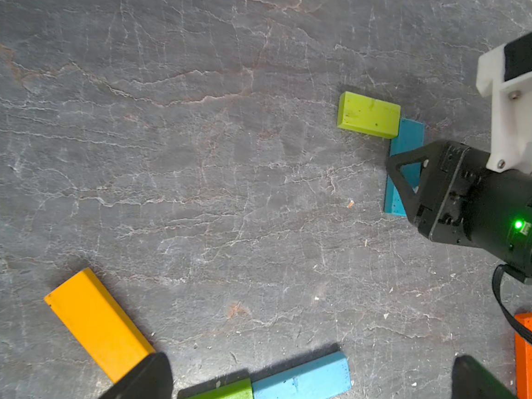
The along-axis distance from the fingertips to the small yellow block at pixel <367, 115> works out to 23 cm.
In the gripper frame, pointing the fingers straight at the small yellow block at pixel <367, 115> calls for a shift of 6 cm to the right and 2 cm up.
